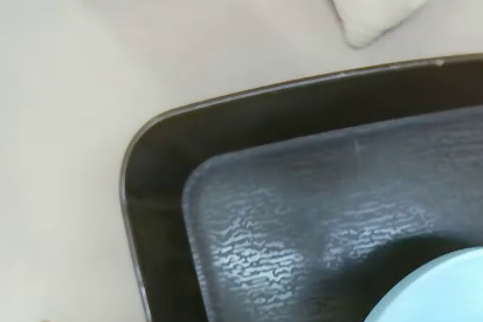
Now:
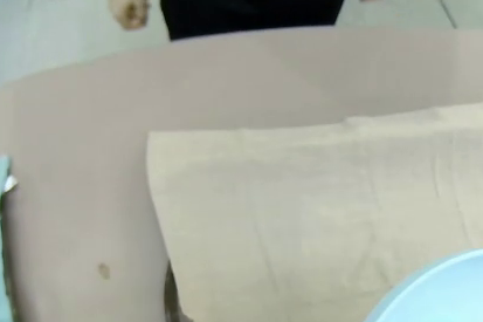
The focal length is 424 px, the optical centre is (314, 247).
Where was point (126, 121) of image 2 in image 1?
[110, 30]
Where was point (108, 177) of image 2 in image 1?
[73, 155]
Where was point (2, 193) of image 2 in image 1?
out of view
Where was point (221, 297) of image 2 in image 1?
out of view
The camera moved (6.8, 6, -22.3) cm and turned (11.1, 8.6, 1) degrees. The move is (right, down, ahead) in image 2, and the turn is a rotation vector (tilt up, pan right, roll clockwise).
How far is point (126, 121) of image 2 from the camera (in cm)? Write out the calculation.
Same point in image 1: (110, 30)
Lens distortion: too large to triangulate
Estimated depth ≈ 38.5 cm
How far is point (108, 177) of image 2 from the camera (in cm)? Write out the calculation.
Same point in image 1: (73, 155)
Lens distortion: too large to triangulate
Estimated depth ≈ 37.5 cm
